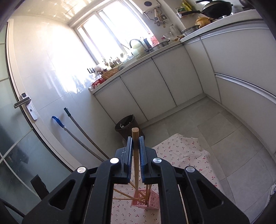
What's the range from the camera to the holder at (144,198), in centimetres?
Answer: 30.0
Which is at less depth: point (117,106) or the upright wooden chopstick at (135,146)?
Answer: upright wooden chopstick at (135,146)
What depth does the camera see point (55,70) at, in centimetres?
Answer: 75.5
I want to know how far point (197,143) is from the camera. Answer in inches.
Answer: 20.2
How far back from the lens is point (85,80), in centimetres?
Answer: 119.9
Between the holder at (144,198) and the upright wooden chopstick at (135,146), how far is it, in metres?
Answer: 0.329
